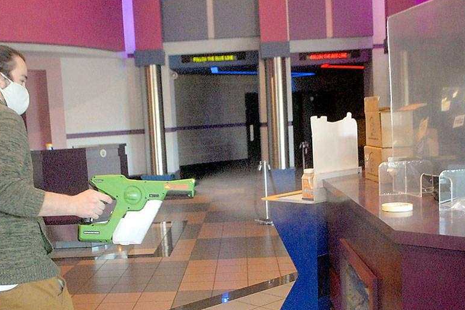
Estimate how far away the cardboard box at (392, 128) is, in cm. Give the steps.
Opposite edges: (366, 128), (413, 128)
Actual size ≈ 27.0 cm
Apparent size = 413 − 366 = 47 px
Focal length ≈ 560 px
Depth = focal length × actual size ÷ apparent size = 560 × 27.0 ÷ 47 = 321.7 cm
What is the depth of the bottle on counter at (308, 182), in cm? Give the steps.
Opposite edges: (308, 168), (308, 200)
Actual size ≈ 19.9 cm
Apparent size = 200 − 168 = 32 px
Depth = focal length × actual size ÷ apparent size = 560 × 19.9 ÷ 32 = 348.2 cm
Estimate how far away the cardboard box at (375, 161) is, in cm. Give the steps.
Opposite edges: (376, 147), (376, 181)
Actual size ≈ 20.7 cm
Apparent size = 181 − 147 = 34 px
Depth = focal length × actual size ÷ apparent size = 560 × 20.7 ÷ 34 = 340.9 cm
